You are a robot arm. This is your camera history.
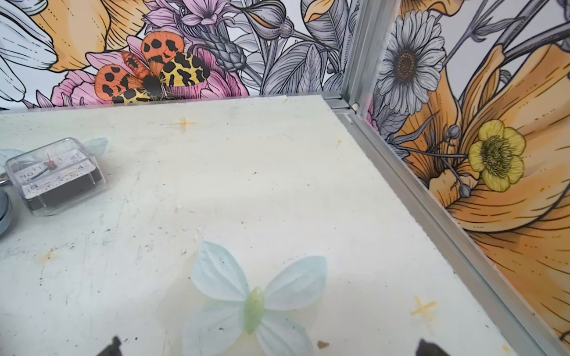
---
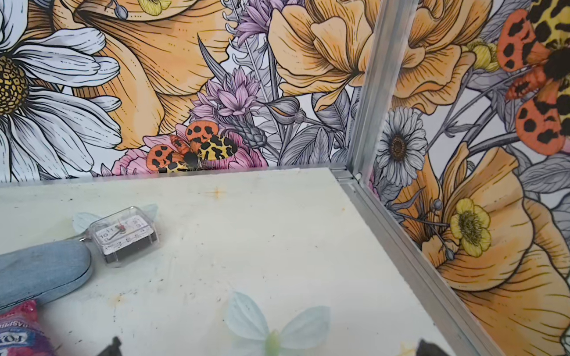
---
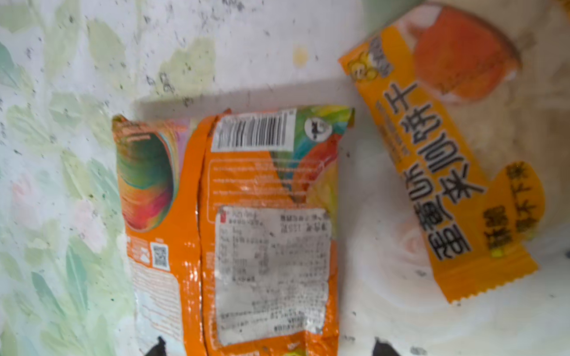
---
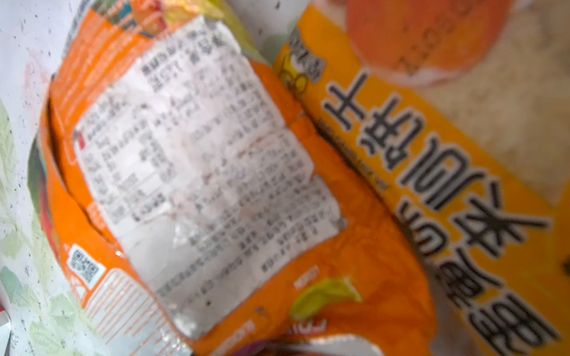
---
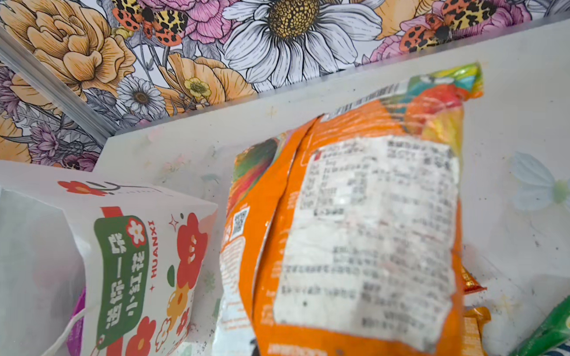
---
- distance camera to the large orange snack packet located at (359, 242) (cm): 7.9
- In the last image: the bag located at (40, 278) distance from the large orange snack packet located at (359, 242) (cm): 36.7
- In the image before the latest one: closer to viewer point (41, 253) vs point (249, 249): point (249, 249)
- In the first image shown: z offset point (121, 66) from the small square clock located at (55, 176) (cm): 15.2
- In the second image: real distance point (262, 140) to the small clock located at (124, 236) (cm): 28.1
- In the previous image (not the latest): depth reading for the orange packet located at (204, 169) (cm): 6.5
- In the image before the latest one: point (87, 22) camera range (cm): 7.2
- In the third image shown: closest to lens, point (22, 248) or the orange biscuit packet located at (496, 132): orange biscuit packet located at (496, 132)
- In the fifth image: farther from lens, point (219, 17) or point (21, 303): point (219, 17)
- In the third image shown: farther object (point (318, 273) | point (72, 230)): point (72, 230)
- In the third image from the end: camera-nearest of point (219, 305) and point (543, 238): point (543, 238)
